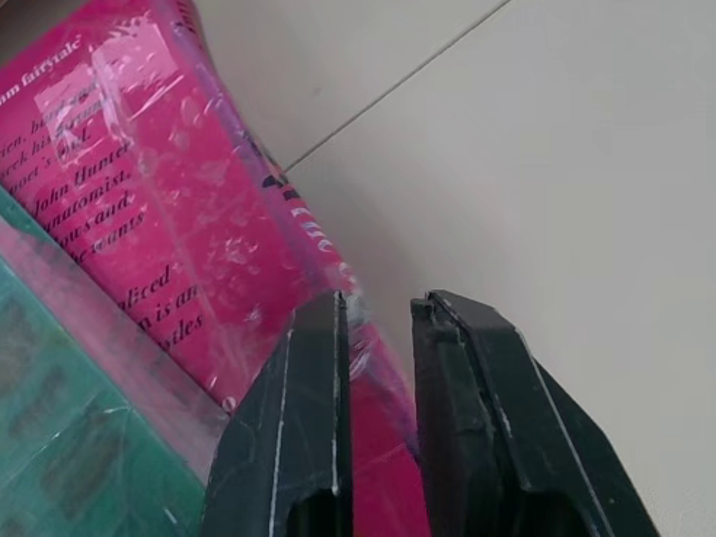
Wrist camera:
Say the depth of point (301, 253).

11.9 centimetres

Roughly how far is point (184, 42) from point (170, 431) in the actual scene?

9.6 centimetres

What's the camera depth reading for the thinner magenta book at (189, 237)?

12.7 centimetres

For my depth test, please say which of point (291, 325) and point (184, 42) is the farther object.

point (184, 42)

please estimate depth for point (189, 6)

15.2 centimetres

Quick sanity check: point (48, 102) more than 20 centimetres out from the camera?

no

